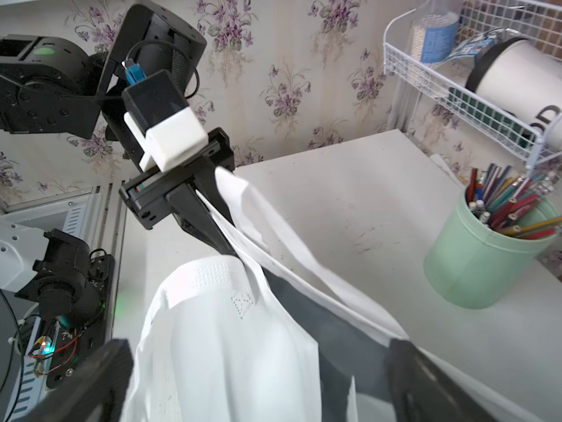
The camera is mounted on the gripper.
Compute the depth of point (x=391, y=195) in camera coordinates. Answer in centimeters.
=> 62.3
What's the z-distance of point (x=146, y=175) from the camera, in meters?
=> 0.226
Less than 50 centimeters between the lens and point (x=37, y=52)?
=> yep
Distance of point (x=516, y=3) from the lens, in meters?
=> 0.384
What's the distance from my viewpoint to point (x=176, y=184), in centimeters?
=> 22.4
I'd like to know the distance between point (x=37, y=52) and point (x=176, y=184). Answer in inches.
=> 6.1
